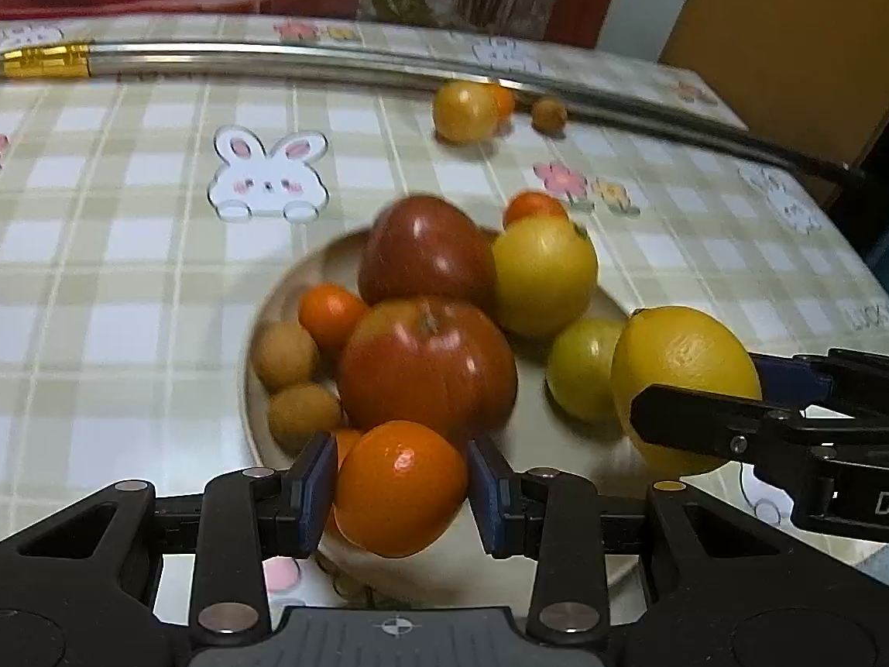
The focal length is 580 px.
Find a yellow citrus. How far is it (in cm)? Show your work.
Position in the image: (542, 274)
Opposite edges: (542, 215), (549, 336)
Span in pixels = √((549 - 542)² + (336 - 215)²) = 121 px
True span ≈ 5.5 cm
Distance = focal length · true span / span in pixels = 580 · 5.5 / 121 = 26.4 cm
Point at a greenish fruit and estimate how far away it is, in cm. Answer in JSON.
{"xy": [582, 366], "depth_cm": 23.6}
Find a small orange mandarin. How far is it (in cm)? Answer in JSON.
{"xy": [400, 486], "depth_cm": 13.4}
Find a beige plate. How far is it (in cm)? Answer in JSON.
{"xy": [534, 445], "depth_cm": 24.4}
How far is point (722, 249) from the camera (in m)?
0.38
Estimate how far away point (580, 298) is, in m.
0.25
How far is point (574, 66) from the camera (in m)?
0.55
